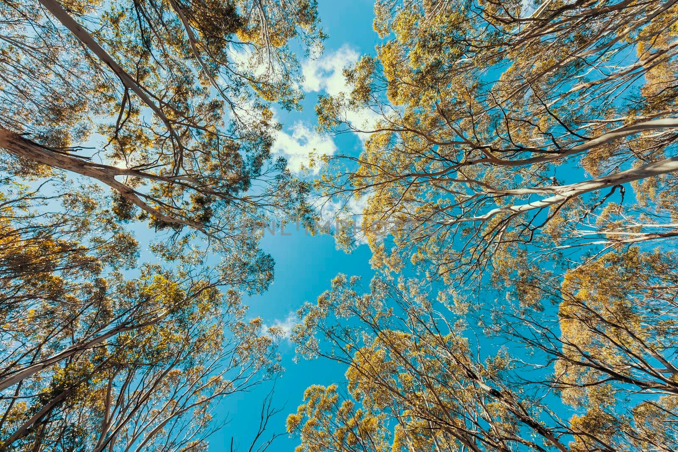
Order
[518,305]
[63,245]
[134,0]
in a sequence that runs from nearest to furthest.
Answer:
1. [134,0]
2. [63,245]
3. [518,305]

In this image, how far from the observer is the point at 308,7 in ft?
19.7

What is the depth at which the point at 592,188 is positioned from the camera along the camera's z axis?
221cm

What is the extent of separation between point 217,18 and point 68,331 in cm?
862

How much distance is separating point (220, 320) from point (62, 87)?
26.0 ft

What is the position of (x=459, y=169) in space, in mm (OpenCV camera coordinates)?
(2193, -1025, 4078)

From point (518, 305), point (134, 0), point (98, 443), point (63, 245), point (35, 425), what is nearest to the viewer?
point (35, 425)

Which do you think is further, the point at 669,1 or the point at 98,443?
the point at 98,443

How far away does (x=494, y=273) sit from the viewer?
7.56 m

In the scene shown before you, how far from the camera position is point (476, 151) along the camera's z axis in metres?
6.31

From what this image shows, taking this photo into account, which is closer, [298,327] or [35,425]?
[35,425]

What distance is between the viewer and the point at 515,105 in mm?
5547

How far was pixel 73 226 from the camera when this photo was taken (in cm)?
620

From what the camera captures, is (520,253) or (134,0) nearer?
(134,0)

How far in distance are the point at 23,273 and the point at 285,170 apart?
6.08m

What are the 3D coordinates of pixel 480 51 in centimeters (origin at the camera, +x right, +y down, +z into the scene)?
(272, -337, 432)

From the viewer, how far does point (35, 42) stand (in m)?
5.54

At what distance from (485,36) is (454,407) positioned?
7.81 meters

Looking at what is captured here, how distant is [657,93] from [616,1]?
2.28m

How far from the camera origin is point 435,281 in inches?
257

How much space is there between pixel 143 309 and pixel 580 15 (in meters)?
9.29

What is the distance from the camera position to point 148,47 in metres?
5.14

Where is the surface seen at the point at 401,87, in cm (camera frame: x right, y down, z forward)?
(171, -376, 608)
